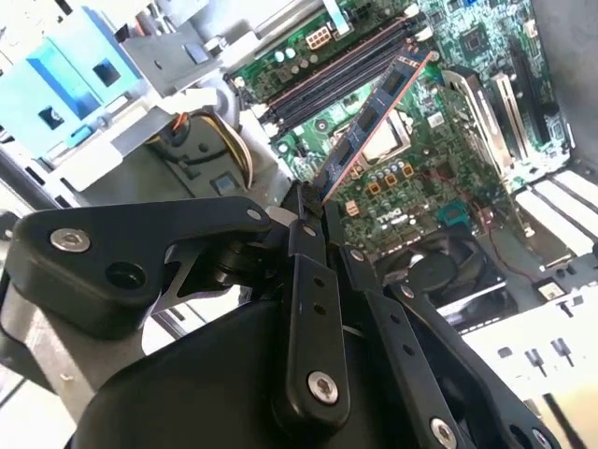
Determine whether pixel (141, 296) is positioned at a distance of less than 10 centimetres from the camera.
yes
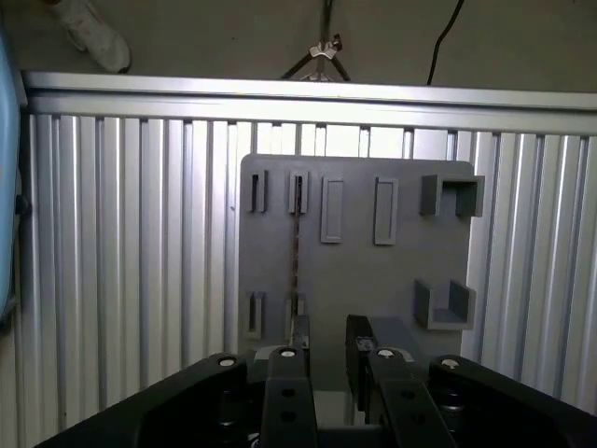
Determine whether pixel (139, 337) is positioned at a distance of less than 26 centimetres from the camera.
no
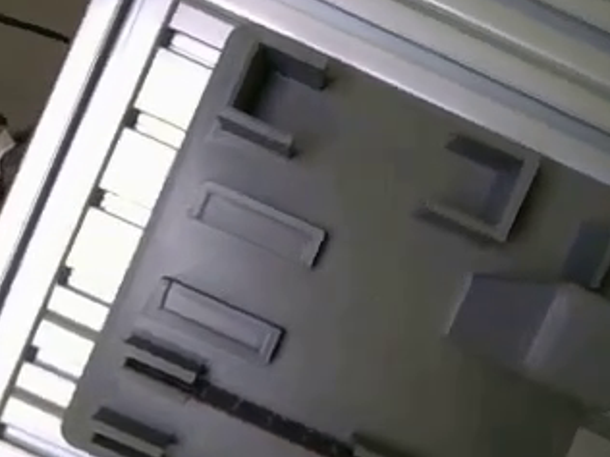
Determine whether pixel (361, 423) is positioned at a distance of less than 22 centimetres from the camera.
no
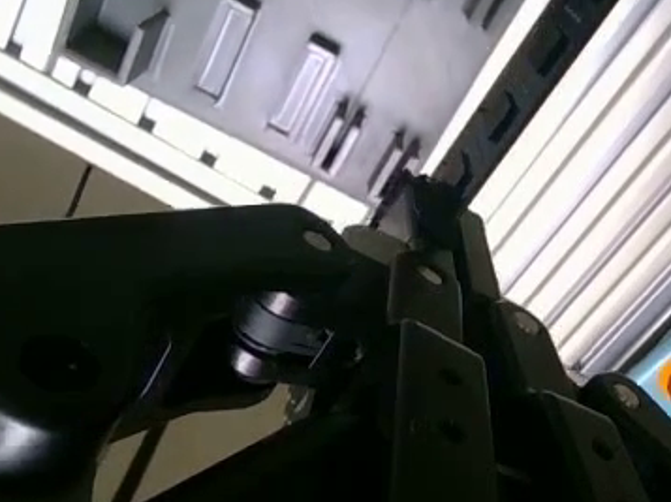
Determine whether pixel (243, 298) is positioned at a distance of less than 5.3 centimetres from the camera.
no
